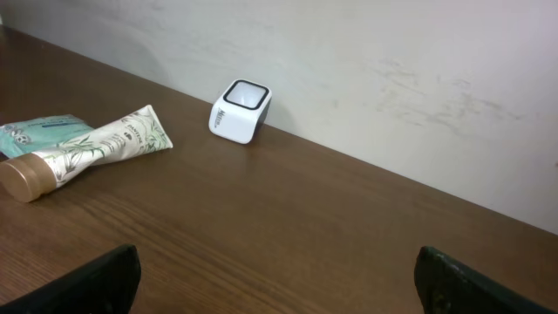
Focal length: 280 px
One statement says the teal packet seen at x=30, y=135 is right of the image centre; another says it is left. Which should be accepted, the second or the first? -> The second.
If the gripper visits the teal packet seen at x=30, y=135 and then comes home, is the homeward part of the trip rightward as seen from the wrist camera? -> Yes.
